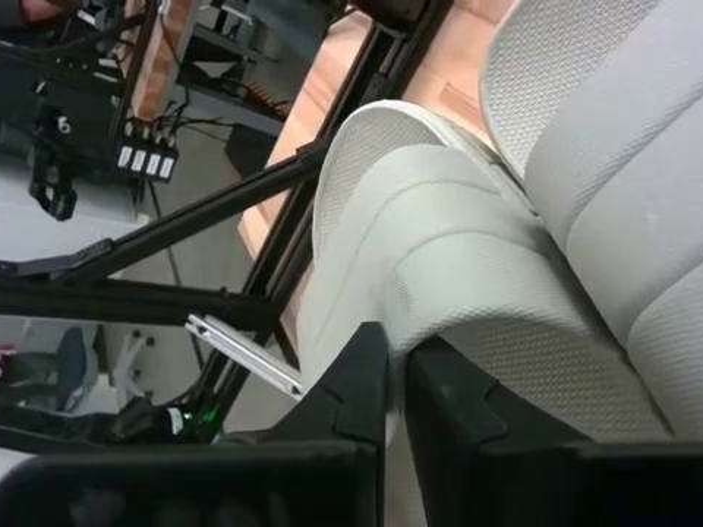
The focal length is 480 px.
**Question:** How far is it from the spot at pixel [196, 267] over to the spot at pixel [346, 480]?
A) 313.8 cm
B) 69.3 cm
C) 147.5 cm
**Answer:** A)

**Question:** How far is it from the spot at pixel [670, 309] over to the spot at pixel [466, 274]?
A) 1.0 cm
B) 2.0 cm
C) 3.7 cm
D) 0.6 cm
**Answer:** C)

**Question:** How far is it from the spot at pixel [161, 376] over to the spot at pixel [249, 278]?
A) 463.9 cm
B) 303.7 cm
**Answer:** B)

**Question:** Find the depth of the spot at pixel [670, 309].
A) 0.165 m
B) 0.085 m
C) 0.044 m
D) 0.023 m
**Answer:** B)

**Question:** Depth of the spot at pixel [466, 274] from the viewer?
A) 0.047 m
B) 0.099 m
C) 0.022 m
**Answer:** B)

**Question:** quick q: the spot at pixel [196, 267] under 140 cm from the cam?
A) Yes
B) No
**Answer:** B)

